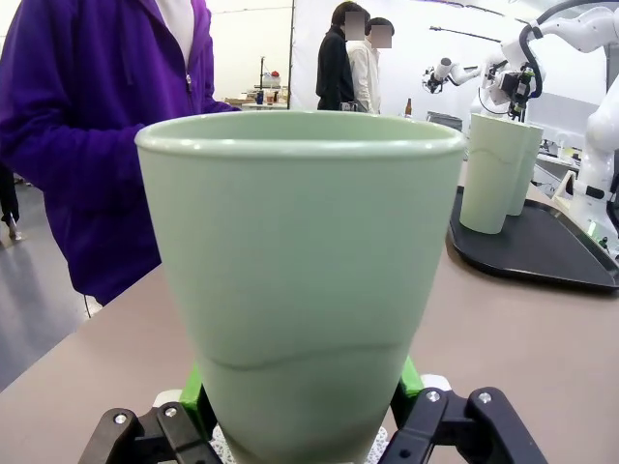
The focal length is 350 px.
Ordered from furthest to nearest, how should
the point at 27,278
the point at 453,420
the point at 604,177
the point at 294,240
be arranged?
the point at 27,278
the point at 604,177
the point at 453,420
the point at 294,240

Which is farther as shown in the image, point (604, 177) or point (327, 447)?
point (604, 177)

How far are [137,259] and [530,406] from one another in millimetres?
566

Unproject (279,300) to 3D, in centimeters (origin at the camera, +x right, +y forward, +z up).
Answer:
(-0.5, 6.4, -1.1)

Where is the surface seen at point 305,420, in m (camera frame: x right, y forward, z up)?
(0.000, 0.085, -0.048)

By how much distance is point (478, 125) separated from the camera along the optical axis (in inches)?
15.79

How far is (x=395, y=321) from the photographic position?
75 millimetres

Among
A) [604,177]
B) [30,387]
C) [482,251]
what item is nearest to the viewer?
[30,387]

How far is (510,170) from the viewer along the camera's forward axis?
398 mm

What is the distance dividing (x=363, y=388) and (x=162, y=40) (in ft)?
1.964

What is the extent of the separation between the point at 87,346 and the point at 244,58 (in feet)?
14.463

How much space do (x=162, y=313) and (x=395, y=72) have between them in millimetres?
2894

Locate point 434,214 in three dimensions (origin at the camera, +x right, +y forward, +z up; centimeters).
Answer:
(2.5, 6.5, 0.5)

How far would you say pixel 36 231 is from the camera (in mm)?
2463

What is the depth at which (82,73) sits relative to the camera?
41.0 centimetres

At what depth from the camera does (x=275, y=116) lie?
0.113 m

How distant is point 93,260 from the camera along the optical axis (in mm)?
516

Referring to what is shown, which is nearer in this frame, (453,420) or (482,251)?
(453,420)

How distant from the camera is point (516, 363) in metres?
0.212

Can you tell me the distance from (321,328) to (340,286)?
0.034 feet

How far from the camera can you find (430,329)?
0.827ft

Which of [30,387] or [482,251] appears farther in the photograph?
[482,251]

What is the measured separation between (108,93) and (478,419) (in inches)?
22.32
